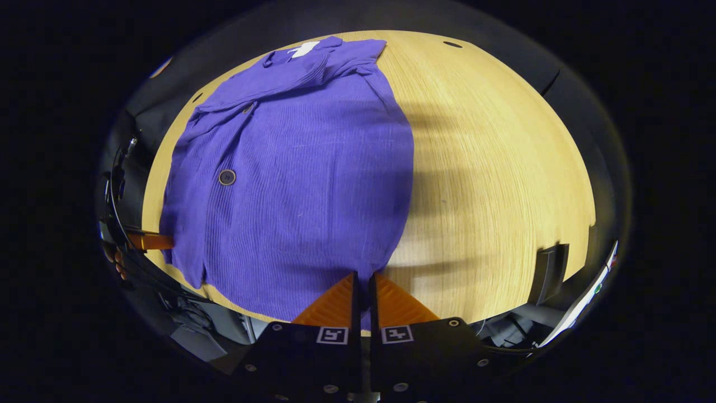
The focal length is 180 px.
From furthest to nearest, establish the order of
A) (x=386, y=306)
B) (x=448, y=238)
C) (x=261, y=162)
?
(x=261, y=162)
(x=448, y=238)
(x=386, y=306)

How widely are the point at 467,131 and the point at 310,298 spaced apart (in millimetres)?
242

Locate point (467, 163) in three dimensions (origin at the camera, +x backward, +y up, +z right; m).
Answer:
(-0.145, 0.048, 0.105)

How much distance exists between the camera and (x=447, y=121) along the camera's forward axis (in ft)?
0.514

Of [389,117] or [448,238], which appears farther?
[389,117]

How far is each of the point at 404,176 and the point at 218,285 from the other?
23.0 cm

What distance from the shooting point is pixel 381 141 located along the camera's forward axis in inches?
6.12

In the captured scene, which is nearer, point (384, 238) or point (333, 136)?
point (384, 238)

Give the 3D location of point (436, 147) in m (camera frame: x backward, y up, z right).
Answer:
(-0.152, 0.065, 0.074)

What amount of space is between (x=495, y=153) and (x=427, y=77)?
0.505 feet

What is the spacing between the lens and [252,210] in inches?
5.76

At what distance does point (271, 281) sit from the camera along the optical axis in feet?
0.439

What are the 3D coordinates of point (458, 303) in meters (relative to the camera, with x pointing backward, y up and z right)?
(-0.121, -0.098, 0.089)

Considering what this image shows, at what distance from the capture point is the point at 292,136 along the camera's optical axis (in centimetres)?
16.3

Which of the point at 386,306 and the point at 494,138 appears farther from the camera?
the point at 494,138

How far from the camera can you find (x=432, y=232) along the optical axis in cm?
13.7

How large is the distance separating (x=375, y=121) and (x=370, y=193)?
0.280 ft

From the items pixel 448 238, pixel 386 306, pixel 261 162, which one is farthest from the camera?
pixel 261 162

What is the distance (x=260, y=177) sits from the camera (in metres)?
0.153

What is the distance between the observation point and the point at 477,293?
12.0 cm

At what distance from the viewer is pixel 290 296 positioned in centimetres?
13.1

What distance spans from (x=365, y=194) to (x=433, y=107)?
0.143 meters
